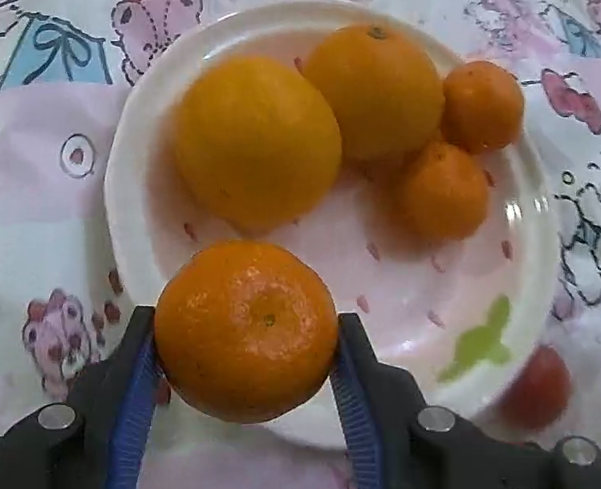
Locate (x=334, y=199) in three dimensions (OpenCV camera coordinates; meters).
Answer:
(0.015, -0.020, 0.216)

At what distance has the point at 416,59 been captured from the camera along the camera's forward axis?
0.188 meters

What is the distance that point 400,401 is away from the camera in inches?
3.50

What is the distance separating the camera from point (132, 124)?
0.174m

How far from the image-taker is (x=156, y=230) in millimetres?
174

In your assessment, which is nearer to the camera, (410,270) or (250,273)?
(250,273)

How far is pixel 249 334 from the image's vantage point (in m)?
0.100

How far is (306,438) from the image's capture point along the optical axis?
156 millimetres

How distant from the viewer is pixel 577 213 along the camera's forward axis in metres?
0.239

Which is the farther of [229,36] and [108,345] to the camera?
[229,36]

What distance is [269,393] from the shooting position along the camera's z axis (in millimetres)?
102

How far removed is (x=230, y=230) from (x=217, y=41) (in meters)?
0.081

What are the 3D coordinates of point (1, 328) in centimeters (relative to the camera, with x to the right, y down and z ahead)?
(-10.3, 3.2, 14.8)

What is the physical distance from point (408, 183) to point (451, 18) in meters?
0.122

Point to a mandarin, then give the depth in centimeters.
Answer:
(246,332), 10.0 centimeters

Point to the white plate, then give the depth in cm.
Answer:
(531, 239), 21.6 cm

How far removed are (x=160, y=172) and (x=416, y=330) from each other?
0.407 ft

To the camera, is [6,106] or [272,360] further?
[6,106]

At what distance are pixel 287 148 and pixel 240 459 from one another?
0.114m
